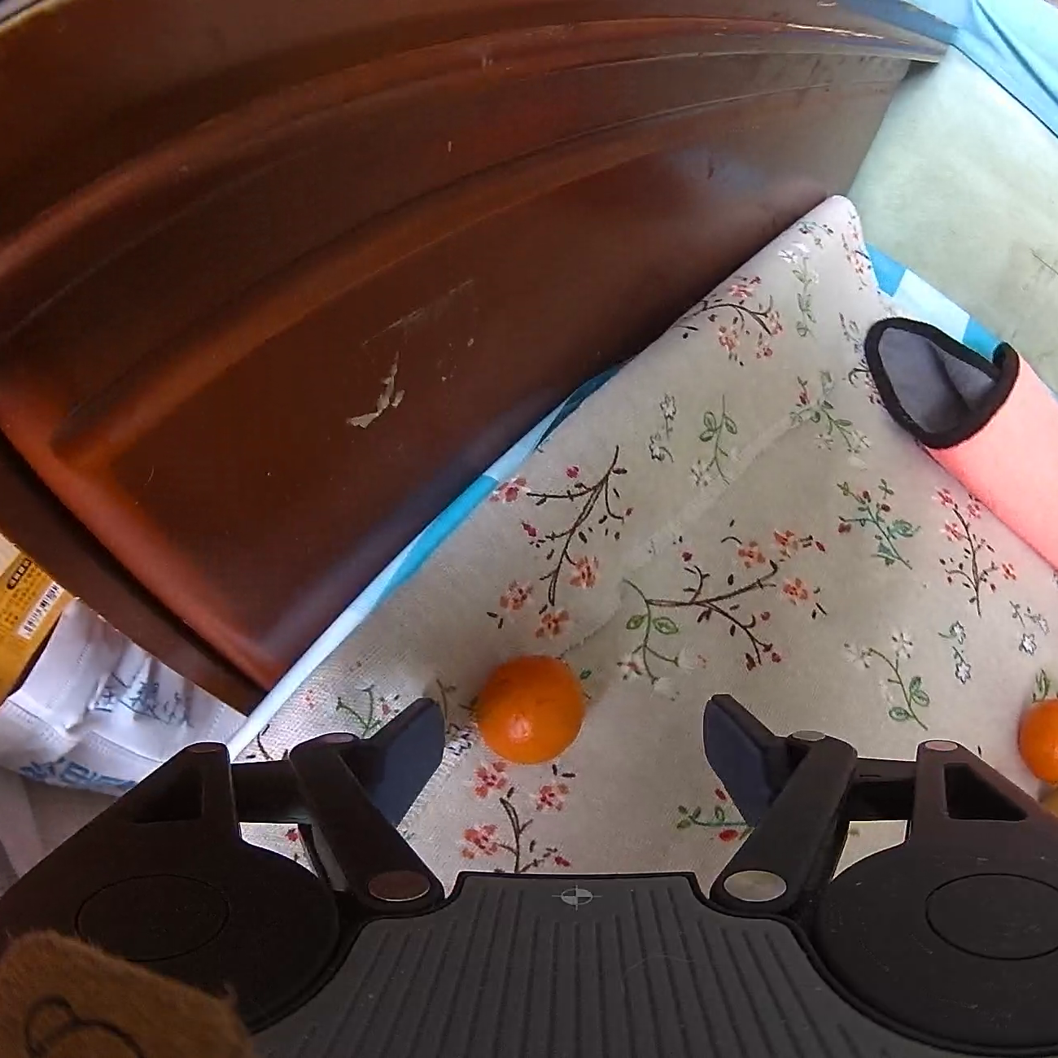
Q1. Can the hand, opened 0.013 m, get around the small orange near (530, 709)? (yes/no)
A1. no

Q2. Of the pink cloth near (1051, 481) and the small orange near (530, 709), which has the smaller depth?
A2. small orange

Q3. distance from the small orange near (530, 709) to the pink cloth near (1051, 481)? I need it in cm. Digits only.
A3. 26.2

